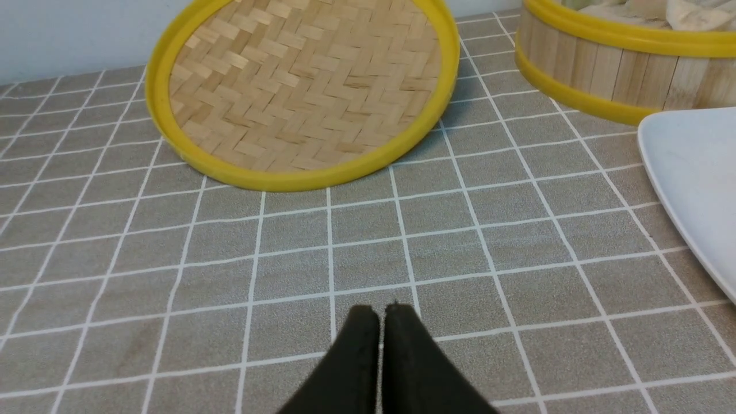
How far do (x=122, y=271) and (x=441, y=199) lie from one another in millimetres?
210

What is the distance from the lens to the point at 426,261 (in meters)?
0.311

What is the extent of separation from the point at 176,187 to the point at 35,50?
1.019 feet

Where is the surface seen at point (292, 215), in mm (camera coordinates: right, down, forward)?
(-53, 2, 353)

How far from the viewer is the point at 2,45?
1.796 feet

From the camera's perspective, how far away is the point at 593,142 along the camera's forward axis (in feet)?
1.256

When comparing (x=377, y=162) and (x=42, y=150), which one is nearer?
(x=377, y=162)

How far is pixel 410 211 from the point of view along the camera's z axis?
13.60 inches

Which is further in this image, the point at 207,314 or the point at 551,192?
the point at 551,192

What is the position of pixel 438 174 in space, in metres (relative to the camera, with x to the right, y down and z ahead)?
(0.049, -0.028, 0.372)

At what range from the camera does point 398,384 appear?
0.087 metres

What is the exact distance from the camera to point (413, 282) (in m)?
0.300

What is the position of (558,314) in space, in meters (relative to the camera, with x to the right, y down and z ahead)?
(0.099, 0.053, 0.275)

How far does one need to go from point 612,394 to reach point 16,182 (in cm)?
44.0

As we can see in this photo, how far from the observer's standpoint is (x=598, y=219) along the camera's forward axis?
324mm

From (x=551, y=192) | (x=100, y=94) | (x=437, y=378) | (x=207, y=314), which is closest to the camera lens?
(x=437, y=378)

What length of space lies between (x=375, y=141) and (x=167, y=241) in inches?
6.31

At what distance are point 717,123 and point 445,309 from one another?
0.238 m

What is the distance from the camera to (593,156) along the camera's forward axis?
1.215 feet

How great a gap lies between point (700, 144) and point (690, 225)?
0.271ft

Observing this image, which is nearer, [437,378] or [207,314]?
[437,378]

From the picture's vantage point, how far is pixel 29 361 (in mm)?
281

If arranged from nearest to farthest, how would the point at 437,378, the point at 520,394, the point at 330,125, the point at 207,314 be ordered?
the point at 437,378, the point at 520,394, the point at 207,314, the point at 330,125
